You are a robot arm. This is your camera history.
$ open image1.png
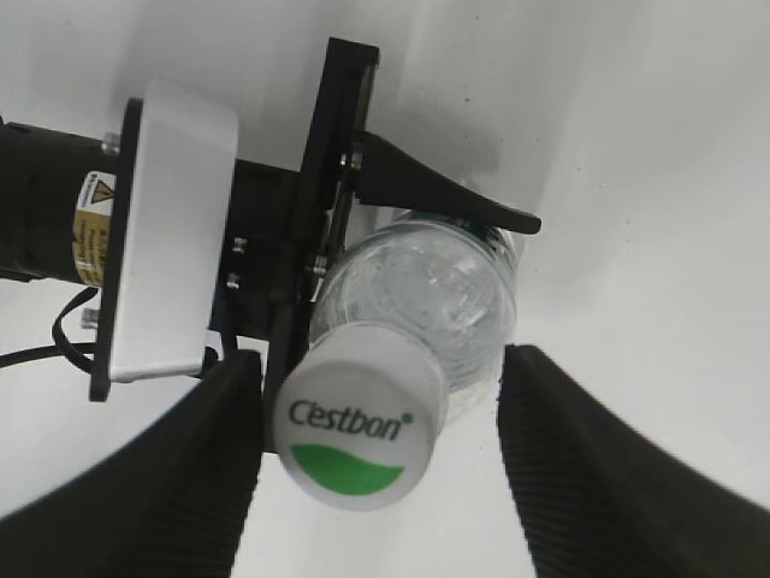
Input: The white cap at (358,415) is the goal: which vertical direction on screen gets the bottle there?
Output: down
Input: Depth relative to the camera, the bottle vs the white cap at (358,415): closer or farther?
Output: farther
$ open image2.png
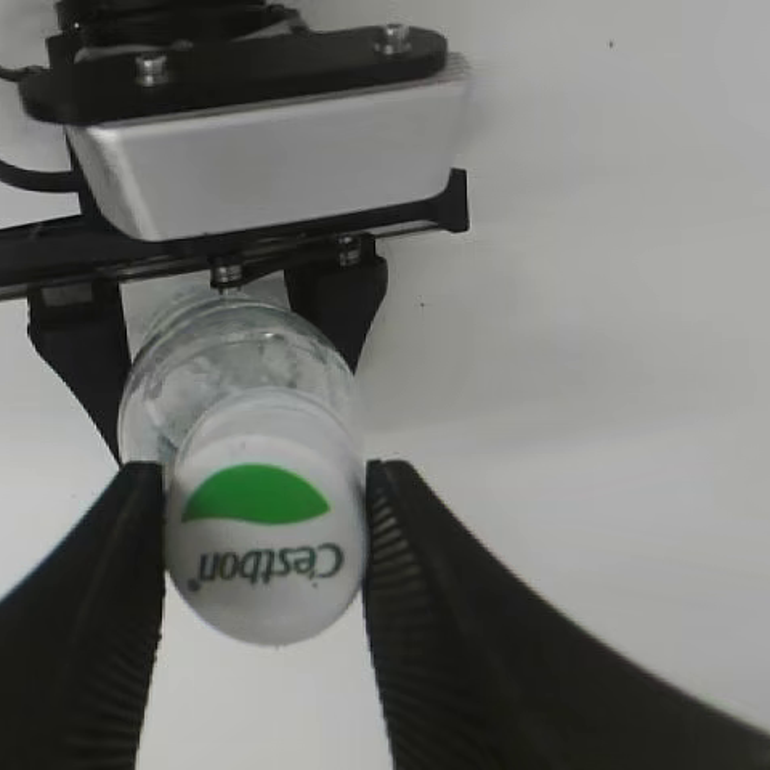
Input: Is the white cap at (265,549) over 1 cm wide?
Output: yep
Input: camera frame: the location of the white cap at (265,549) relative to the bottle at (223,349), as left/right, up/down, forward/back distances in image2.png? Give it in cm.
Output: right by 1.0, then down by 2.7, then back by 6.3
